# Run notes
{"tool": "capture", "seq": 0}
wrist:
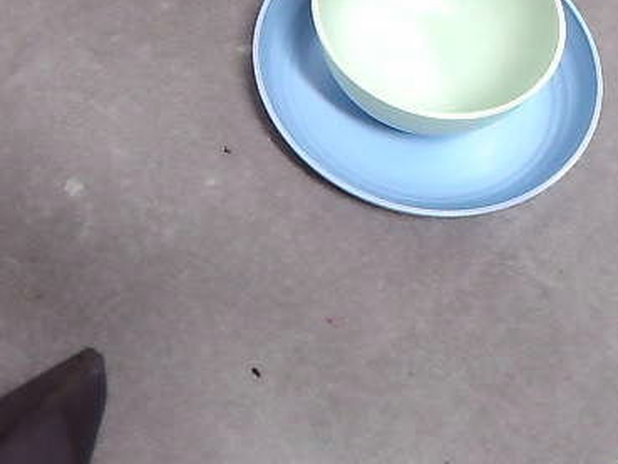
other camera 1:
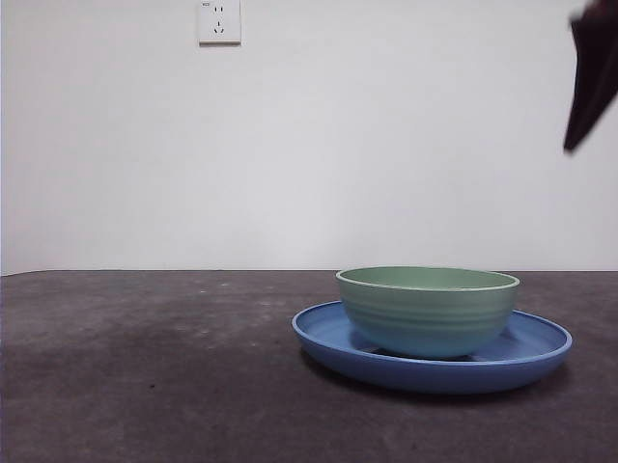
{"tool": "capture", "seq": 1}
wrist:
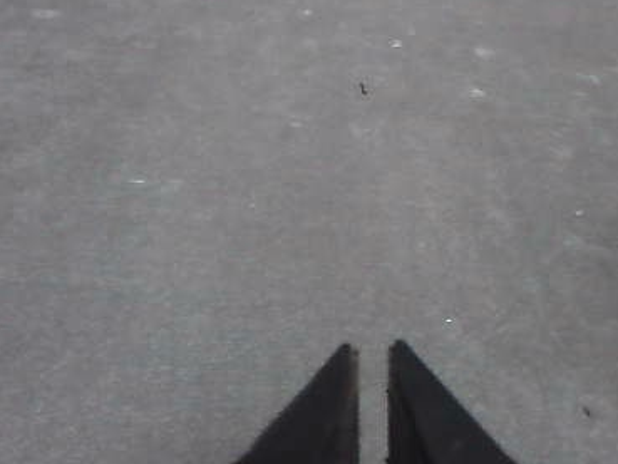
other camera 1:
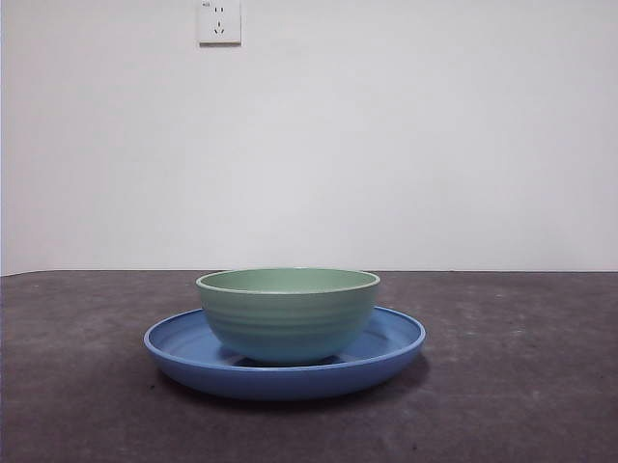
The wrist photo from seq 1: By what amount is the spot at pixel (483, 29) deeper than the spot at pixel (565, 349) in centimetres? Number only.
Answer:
27.8
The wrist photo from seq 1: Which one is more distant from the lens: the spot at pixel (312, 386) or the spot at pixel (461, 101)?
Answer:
spot at pixel (461, 101)
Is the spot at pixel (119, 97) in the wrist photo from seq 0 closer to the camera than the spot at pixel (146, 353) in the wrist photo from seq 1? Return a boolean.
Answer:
false
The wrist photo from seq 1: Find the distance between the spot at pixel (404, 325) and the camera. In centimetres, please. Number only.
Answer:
30.6
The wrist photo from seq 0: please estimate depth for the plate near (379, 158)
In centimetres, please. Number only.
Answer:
41.9
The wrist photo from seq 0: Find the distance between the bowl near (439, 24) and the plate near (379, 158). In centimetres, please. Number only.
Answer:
10.2
